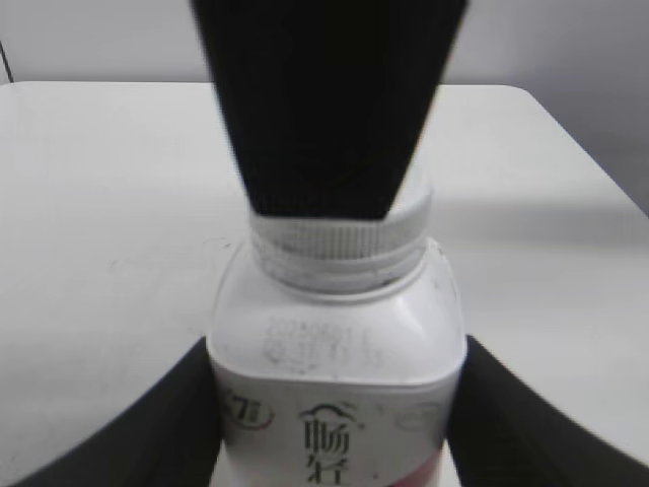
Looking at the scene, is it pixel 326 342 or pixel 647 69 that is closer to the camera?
pixel 326 342

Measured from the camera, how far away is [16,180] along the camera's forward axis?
1.240ft

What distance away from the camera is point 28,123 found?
18.72 inches

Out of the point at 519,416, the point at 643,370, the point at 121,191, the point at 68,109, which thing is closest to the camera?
the point at 519,416

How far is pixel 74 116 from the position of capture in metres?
0.490

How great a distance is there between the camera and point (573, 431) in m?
0.079

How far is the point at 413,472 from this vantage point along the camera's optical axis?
0.109 m

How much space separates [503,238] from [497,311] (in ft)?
0.223

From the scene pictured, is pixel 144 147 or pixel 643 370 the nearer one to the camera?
pixel 643 370

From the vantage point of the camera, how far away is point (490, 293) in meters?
0.263

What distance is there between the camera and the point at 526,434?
3.09 inches

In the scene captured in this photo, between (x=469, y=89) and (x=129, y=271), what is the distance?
41.2 centimetres

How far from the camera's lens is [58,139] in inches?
17.40

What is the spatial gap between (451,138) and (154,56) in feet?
1.146

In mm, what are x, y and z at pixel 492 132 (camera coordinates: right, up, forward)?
(149, 84, 445)

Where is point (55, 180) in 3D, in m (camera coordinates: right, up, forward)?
(-0.202, 0.035, 0.377)

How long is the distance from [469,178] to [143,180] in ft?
0.798

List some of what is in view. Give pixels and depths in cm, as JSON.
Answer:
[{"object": "bottle", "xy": [335, 375], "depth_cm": 9.6}, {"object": "cap", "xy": [339, 249], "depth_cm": 9.3}]
